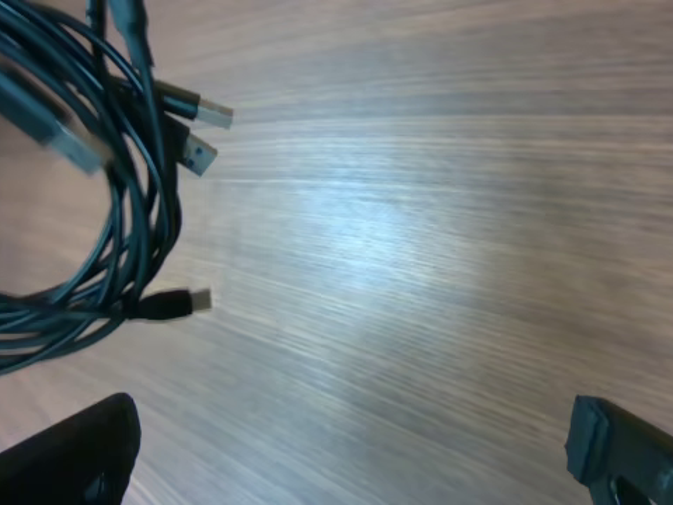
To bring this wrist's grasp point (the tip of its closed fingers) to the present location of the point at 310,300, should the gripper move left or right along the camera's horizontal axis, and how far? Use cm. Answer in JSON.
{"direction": "left", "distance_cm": 2.1}

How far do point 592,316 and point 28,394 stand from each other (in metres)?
0.530

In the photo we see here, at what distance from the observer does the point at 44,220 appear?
21.11 inches

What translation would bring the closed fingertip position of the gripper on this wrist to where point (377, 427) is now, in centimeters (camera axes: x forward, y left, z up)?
(14.6, -1.7, -5.8)

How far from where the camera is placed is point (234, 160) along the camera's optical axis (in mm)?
352

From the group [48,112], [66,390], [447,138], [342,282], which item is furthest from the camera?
[66,390]

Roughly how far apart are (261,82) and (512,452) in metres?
0.301

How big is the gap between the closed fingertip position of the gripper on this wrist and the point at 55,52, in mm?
114

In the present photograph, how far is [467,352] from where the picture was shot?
0.219 metres

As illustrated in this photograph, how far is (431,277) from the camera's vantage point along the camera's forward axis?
0.782 ft

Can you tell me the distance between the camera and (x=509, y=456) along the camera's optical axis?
20.0 centimetres

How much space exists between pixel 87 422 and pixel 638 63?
24.2 cm

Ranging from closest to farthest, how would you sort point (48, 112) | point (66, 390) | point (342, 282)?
point (48, 112), point (342, 282), point (66, 390)

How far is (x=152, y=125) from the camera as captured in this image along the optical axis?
0.126 meters

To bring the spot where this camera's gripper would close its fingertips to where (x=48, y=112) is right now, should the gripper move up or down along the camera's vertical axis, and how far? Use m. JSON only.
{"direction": "up", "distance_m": 0.068}

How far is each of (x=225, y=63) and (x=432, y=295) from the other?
0.899 feet

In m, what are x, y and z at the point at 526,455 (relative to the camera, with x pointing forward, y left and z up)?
(0.195, -0.084, -0.090)

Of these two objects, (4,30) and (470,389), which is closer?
(4,30)

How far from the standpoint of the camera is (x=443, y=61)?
0.258 metres

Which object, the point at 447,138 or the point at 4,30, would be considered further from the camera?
the point at 447,138

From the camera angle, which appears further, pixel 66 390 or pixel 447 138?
pixel 66 390

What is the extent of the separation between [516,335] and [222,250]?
0.719 feet

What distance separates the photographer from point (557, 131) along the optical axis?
0.213 metres

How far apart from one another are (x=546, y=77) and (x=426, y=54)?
0.245 ft

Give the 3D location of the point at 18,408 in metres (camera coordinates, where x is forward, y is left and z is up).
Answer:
(0.488, 0.330, -0.163)

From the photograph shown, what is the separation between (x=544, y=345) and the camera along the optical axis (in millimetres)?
199

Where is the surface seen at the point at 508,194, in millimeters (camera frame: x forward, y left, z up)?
(222, -86, 29)
